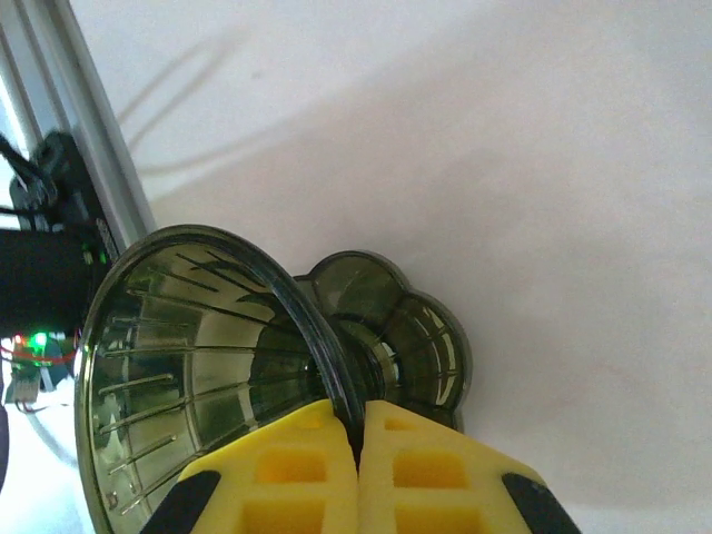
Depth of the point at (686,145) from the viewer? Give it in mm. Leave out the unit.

138

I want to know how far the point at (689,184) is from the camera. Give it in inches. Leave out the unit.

5.4

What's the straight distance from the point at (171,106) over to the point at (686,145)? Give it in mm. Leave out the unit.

241

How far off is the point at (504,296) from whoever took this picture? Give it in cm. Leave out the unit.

16.3

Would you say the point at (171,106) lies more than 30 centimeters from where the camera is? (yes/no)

No

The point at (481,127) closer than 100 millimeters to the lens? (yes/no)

No

